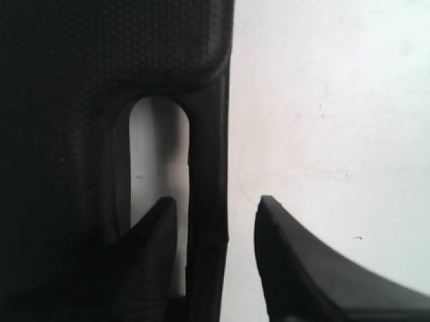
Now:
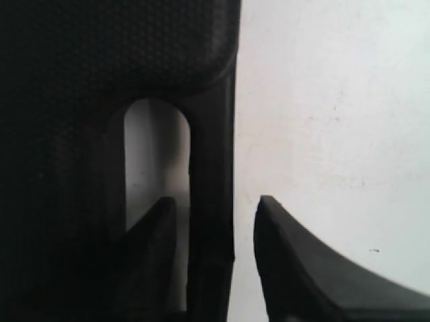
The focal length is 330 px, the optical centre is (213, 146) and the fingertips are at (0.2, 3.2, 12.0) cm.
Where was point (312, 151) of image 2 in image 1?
[300, 146]
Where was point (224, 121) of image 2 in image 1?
[219, 115]
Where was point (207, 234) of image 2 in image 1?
[204, 216]
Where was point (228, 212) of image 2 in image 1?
[223, 199]
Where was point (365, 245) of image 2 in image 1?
[349, 233]
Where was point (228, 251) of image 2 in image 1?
[222, 233]
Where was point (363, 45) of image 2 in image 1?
[345, 48]
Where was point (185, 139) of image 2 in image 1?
[184, 133]
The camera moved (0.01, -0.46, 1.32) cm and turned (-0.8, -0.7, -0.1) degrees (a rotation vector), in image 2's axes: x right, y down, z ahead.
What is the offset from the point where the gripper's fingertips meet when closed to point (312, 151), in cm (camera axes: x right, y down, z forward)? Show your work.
In image 1: (300, 146)
Lens distortion: small
Corrected for the turn = (300, 146) rotated by (0.8, 0.7, 0.1) degrees = (304, 142)
Shift in y = 142 − 151 = -9 px, too small to triangulate
Depth by eye ≈ 14.9 cm
Right of the camera = (x − centre x) × depth ÷ focal length = (312 − 213) × 14.9 ÷ 330 = 4.5 cm
Down from the camera = (y − centre y) × depth ÷ focal length = (151 − 146) × 14.9 ÷ 330 = 0.2 cm
Offset = (right, down, depth) − fingertips = (4.5, 0.2, 14.9) − (0.2, 3.2, 12.0) = (4.3, -3.0, 2.9) cm
Between the fingers? no
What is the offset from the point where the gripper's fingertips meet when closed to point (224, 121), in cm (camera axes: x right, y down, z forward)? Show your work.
In image 1: (219, 115)
Lens distortion: small
Corrected for the turn = (219, 115) rotated by (0.8, 0.7, 0.1) degrees = (223, 110)
Shift in y = 110 − 121 = -11 px
Pixels from centre = 110 − 146 = -36 px
Depth = (focal length × move down − pixels from centre × move ahead) ÷ shift = (330 × (-0.46) − (-36) × 1.32) ÷ (-11) = (-151.8 − (-47.52)) ÷ (-11) = -104.28 ÷ (-11) = 9.5 cm
Right of the camera = (x − centre x) × depth ÷ focal length = (224 − 213) × 9.5 ÷ 330 = 0.3 cm
Down from the camera = (y − centre y) × depth ÷ focal length = (121 − 146) × 9.5 ÷ 330 = -0.7 cm
Offset = (right, down, depth) − fingertips = (0.3, -0.7, 9.5) − (0.2, 3.2, 12.0) = (0.1, -3.9, -2.5) cm
Between the fingers? no
